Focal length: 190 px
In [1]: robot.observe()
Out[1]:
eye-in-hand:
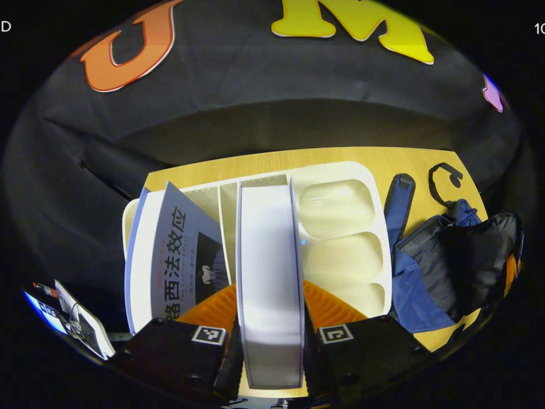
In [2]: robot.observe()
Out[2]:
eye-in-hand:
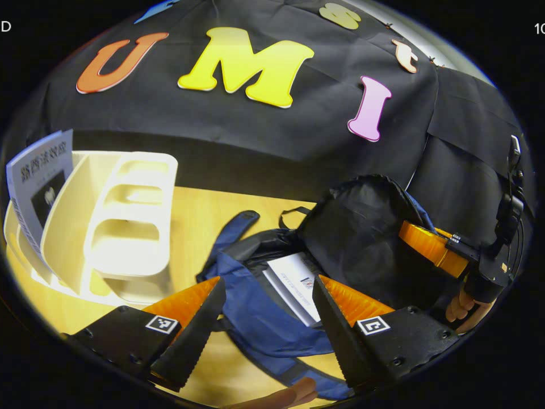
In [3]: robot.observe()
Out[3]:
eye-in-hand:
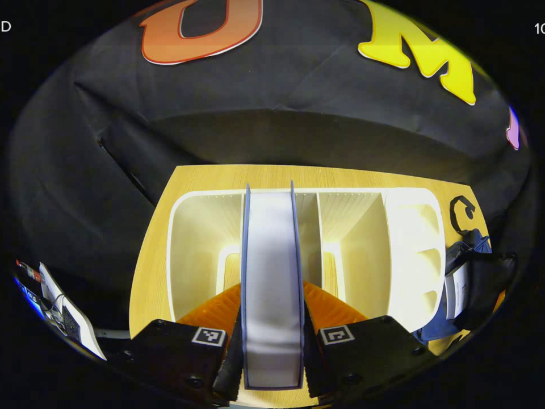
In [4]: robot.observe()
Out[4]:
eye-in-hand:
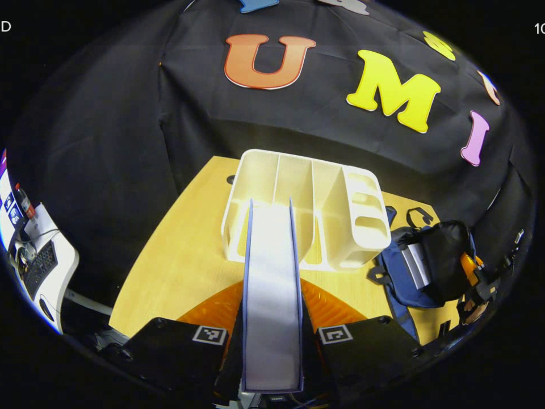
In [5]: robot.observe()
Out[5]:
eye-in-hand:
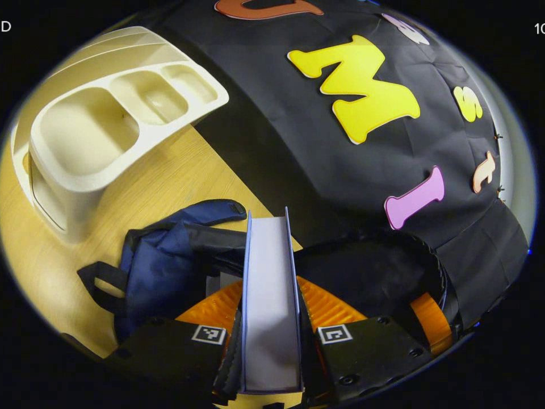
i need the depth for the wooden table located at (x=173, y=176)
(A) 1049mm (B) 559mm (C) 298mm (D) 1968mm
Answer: (C)
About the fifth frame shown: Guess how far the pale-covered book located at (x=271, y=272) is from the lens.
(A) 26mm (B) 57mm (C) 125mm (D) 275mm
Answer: (C)
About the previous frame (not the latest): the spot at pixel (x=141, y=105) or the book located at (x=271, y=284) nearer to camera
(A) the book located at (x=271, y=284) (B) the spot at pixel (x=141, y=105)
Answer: (A)
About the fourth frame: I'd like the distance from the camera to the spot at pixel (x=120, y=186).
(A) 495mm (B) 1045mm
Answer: (A)
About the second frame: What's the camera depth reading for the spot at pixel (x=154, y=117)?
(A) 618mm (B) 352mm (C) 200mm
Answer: (B)
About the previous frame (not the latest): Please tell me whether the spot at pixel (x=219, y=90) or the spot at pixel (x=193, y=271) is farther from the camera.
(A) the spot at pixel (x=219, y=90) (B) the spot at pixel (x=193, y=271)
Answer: (A)
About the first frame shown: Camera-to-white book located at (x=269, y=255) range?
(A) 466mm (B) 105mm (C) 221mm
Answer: (B)
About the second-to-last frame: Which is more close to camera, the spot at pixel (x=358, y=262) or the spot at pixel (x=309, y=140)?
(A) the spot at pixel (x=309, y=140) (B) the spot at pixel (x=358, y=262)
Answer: (B)
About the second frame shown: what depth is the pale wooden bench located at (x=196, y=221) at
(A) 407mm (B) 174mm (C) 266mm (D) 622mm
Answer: (A)
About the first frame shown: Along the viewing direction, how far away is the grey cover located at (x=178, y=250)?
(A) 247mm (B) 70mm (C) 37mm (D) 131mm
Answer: (D)
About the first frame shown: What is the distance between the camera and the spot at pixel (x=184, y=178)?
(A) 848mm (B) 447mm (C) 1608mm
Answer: (B)
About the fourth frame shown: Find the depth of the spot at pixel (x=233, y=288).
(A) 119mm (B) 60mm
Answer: (A)
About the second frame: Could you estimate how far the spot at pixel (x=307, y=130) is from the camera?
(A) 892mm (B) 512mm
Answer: (B)
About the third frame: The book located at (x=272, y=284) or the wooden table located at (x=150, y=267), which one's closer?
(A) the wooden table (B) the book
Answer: (B)
